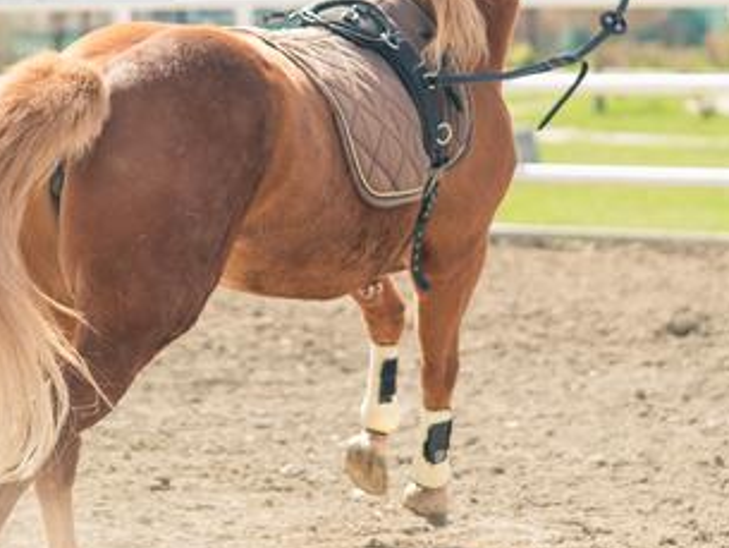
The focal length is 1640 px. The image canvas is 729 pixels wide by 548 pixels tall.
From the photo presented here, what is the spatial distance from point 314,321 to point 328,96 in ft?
13.4

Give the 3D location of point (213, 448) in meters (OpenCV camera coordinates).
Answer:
(-0.58, 0.67, 6.28)

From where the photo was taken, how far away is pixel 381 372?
5.62m

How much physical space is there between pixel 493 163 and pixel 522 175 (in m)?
5.02

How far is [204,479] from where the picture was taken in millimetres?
5864

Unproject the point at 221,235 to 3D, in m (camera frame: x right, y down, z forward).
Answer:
(-0.37, -0.10, 4.24)

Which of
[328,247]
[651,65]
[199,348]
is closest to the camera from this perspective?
[328,247]

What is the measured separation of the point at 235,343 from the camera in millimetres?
8120

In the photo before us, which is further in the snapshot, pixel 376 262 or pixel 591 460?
pixel 591 460

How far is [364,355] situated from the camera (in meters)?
7.93

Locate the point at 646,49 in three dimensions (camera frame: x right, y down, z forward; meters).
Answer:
(5.81, -4.63, 33.54)

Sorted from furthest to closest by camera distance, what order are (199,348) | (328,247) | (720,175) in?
(720,175) > (199,348) > (328,247)

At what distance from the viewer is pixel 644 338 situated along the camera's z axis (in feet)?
26.5

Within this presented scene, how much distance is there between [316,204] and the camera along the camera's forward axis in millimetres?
4558

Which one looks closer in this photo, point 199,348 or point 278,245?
point 278,245

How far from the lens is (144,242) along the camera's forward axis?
4.09m

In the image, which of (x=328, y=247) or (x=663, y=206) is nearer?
(x=328, y=247)

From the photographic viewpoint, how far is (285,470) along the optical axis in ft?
19.6

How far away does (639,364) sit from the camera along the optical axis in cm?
759

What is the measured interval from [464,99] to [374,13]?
392 millimetres

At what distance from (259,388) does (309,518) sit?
1.92 metres

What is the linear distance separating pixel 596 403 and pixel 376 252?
7.50ft

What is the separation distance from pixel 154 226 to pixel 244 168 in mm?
325
